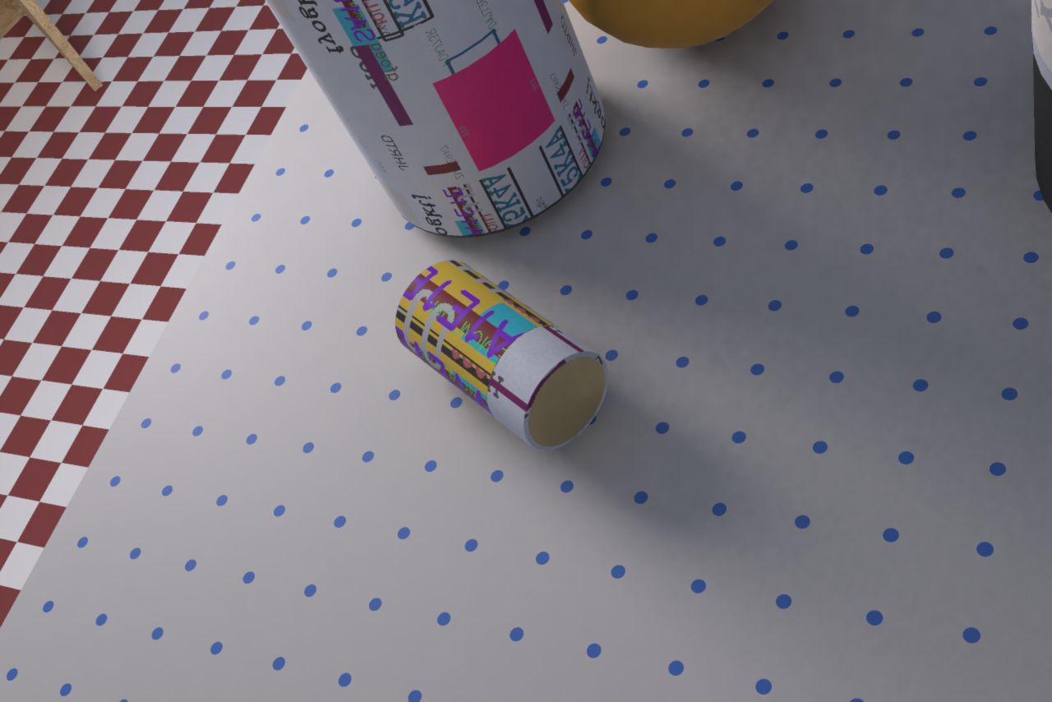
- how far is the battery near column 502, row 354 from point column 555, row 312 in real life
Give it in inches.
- Around 1.5 in, point to point.
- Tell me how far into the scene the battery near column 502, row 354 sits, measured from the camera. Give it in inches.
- Somewhere near 11.2 in.
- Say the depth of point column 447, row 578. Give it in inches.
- Roughly 11.2 in from the viewpoint.
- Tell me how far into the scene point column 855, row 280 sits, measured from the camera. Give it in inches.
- That's 11.6 in.
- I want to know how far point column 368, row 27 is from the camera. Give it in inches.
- 11.0 in from the camera.
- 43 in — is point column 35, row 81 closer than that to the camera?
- No
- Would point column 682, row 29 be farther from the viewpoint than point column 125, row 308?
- No
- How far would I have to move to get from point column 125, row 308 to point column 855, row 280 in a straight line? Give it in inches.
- It's about 49.2 in.
